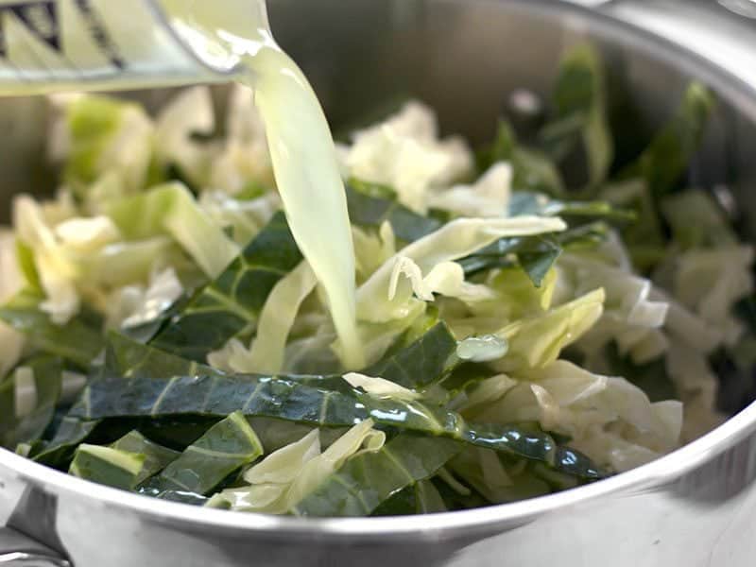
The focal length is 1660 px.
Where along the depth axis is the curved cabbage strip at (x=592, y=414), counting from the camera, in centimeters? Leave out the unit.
52.7
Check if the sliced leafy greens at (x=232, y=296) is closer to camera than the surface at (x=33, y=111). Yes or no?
yes
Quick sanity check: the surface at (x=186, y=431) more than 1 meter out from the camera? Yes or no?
no
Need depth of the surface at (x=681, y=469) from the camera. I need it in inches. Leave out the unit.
17.9
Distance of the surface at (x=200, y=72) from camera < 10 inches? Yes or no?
no
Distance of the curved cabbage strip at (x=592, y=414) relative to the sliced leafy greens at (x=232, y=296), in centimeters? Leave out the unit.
12.7
